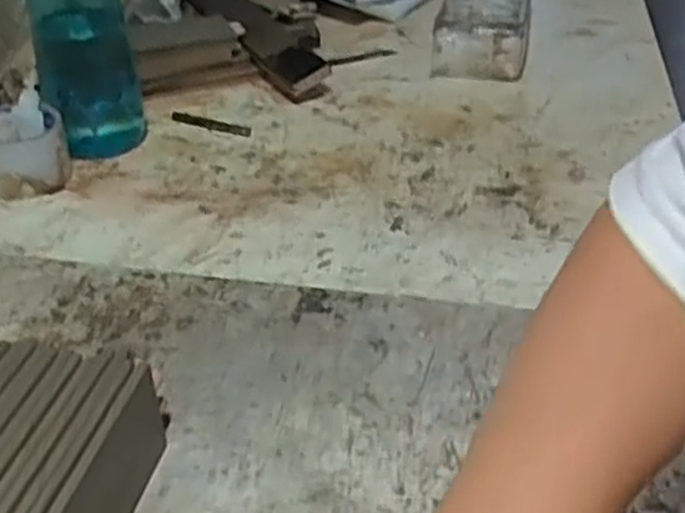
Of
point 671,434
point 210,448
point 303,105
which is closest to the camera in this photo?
point 671,434

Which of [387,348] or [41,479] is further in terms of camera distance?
[387,348]

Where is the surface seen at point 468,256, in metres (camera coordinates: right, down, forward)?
(0.104, 0.000, 0.698)

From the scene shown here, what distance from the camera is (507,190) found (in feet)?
2.58

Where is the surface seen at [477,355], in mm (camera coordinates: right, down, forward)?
(91, 66, 570)

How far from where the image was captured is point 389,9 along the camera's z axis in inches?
46.58

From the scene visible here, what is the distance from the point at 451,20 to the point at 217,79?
0.946 ft

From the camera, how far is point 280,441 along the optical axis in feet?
1.68

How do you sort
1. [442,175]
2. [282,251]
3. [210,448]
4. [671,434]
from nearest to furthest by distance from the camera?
[671,434]
[210,448]
[282,251]
[442,175]

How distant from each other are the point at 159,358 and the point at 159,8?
620mm

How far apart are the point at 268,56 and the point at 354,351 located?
558 millimetres

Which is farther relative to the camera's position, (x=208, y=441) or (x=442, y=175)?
(x=442, y=175)

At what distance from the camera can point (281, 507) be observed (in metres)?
0.47

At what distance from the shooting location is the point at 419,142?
901 millimetres

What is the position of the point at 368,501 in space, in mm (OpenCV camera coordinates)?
(15, 136, 475)

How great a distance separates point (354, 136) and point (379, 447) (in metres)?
0.46

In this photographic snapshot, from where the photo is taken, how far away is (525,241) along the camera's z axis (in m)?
0.73

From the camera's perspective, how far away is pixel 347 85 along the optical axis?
3.319ft

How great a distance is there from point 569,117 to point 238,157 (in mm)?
348

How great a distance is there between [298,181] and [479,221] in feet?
0.62

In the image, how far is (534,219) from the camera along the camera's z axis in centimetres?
74.7

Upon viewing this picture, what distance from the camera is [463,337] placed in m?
0.58

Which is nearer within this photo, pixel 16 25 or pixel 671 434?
pixel 671 434
